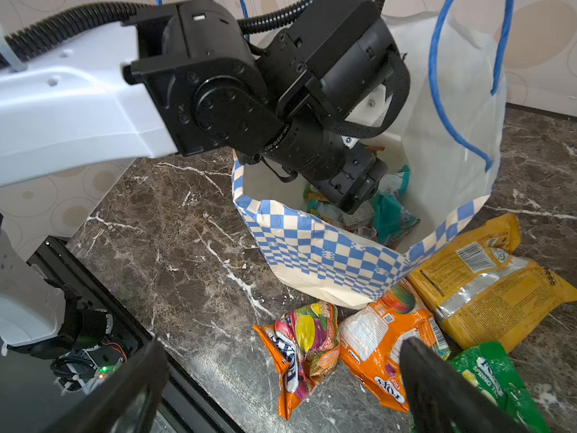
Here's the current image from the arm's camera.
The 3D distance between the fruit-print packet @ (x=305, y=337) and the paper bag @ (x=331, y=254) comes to 16.3 cm.
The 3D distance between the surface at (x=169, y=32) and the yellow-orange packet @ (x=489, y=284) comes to 45.3 cm.
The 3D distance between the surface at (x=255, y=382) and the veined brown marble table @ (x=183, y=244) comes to 28.7 cm.
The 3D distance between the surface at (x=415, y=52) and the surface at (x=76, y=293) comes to 72.1 cm.
